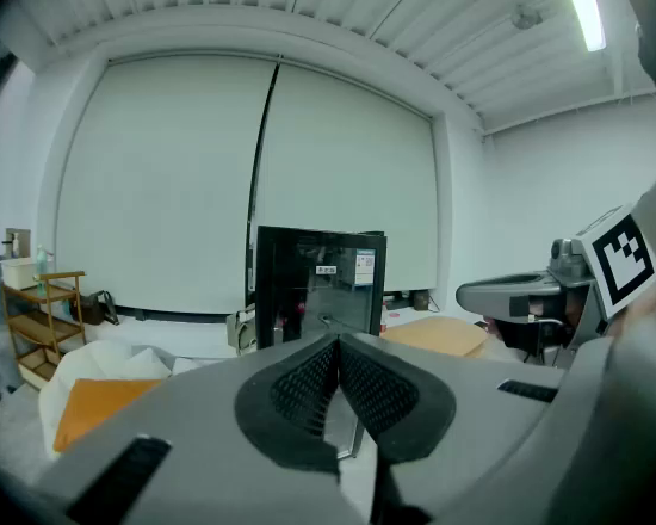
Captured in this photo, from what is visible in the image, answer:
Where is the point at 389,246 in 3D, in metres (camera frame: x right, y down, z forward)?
(0.518, -0.132, 1.462)

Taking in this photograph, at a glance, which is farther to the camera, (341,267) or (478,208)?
(478,208)

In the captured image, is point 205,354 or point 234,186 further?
point 234,186

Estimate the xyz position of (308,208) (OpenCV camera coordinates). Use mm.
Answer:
(-141, -384, 1233)

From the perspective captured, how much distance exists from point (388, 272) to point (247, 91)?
1.818 meters

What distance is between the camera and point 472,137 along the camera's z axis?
62.65 inches

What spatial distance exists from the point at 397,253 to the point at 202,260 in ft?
4.879

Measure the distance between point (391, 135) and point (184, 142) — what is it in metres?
1.685

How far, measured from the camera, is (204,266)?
1.039 meters

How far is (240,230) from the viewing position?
1092 mm

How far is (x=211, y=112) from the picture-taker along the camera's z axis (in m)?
0.876

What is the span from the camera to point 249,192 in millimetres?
1074

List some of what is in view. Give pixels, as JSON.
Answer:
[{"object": "pale roller blinds", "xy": [166, 180]}]

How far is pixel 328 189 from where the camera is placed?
125.8cm

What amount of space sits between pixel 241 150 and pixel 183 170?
408 mm

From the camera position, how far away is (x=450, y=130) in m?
1.418

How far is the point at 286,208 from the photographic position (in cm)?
118.9

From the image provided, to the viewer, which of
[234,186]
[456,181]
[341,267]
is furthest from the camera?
[456,181]
